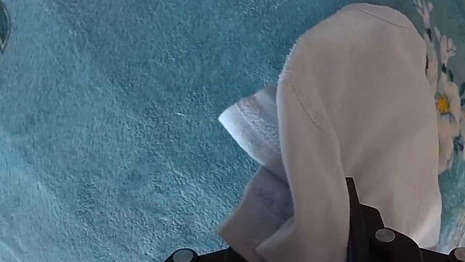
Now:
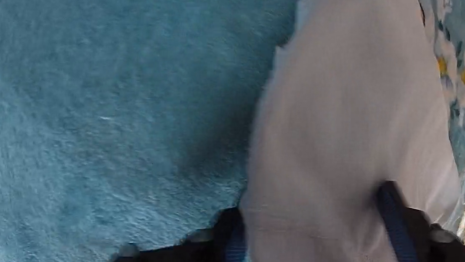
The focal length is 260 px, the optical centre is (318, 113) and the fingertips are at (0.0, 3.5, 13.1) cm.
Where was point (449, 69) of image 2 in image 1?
[452, 107]
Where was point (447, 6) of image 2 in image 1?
[451, 51]
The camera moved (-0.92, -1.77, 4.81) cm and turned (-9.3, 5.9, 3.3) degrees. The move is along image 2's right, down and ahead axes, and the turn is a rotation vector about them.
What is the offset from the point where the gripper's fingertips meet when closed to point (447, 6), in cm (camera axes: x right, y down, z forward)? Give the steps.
In image 1: (451, 51)
Lens distortion: too large to triangulate
Depth by eye: about 24.0 cm
Right of the camera: about 14.0 cm
Down from the camera: about -11.6 cm
Offset = (right, down, depth) - fingertips = (14.0, -11.6, 24.0) - (0.0, 3.5, 13.1) = (14.0, -15.1, 10.9) cm
Is that point where the fingertips would close? no
